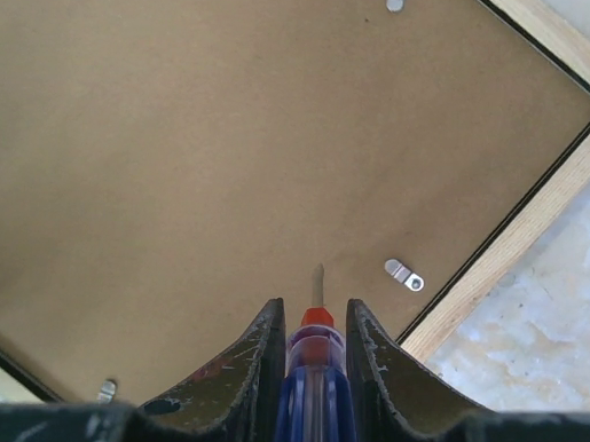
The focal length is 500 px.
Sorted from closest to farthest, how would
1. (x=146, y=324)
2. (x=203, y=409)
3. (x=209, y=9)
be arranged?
(x=203, y=409) → (x=209, y=9) → (x=146, y=324)

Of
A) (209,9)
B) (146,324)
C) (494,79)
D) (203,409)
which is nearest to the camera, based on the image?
(203,409)

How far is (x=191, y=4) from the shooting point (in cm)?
26.3

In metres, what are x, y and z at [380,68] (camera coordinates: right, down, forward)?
(0.044, -0.077, 0.250)

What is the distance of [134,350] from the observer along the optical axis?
0.29 metres

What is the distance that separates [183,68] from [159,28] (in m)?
0.02

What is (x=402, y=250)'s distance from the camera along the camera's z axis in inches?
10.19

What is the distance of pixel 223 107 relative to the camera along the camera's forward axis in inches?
10.47

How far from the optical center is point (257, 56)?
0.26m

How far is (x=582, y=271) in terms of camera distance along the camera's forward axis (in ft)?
0.81

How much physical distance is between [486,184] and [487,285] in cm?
5.2

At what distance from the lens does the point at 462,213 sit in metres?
0.25

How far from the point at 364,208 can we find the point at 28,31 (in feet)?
0.67

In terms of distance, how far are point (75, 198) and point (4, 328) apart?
3.63 inches

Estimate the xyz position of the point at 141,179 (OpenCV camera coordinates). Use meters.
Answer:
(-0.083, -0.023, 0.278)

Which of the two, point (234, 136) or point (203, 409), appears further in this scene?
point (234, 136)

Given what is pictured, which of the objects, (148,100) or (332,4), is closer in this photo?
(332,4)

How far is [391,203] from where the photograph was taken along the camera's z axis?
0.26 meters

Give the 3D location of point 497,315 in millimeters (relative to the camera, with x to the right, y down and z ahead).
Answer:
(109, 51, 255)

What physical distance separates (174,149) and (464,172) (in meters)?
0.15

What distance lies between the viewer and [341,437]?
0.11 m

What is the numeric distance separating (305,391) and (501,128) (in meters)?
0.18

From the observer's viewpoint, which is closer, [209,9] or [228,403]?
[228,403]
